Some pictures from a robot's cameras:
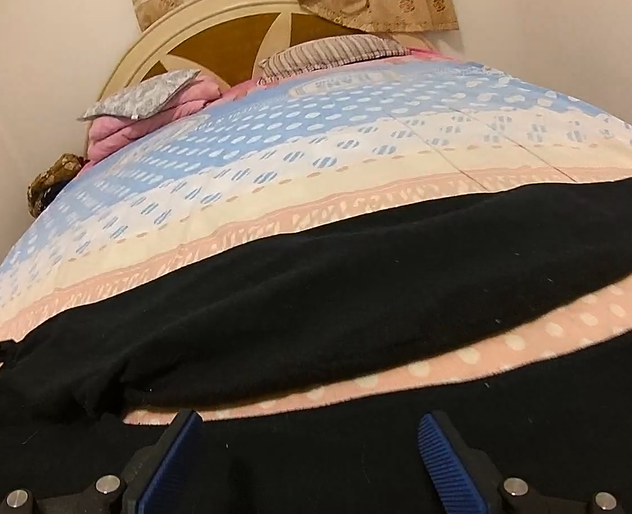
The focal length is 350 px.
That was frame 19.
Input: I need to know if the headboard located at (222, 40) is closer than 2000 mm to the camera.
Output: yes
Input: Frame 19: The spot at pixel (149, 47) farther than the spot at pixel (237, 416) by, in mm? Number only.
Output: 1218
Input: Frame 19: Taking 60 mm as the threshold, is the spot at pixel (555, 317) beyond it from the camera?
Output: yes
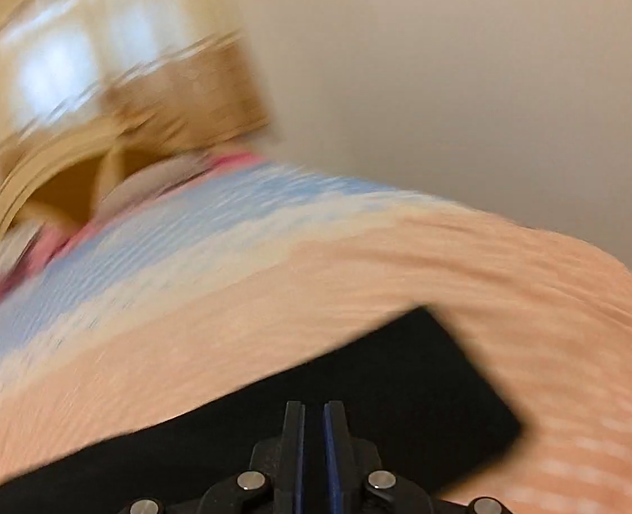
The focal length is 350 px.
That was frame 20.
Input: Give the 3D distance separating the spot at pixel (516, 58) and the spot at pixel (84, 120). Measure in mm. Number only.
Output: 1900
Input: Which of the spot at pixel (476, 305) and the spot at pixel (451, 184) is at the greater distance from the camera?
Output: spot at pixel (451, 184)
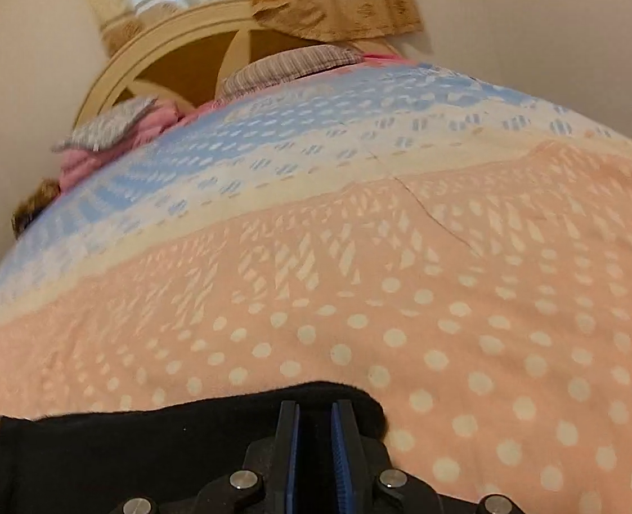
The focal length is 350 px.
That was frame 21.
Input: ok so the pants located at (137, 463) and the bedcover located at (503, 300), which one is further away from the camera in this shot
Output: bedcover
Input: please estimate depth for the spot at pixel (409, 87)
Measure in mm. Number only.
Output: 617
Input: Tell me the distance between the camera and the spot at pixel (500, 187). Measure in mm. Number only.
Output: 226
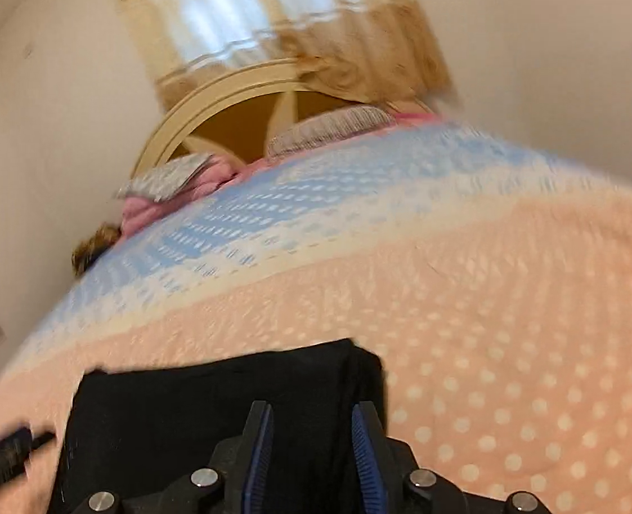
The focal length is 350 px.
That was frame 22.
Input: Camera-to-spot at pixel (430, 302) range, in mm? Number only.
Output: 272
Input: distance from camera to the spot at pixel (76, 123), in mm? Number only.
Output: 1750
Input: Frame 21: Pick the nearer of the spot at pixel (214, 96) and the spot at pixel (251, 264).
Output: spot at pixel (251, 264)
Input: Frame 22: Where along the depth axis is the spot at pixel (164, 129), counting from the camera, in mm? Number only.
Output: 1781
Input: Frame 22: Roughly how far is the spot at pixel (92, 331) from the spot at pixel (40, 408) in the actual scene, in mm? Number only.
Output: 198
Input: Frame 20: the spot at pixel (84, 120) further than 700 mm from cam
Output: yes
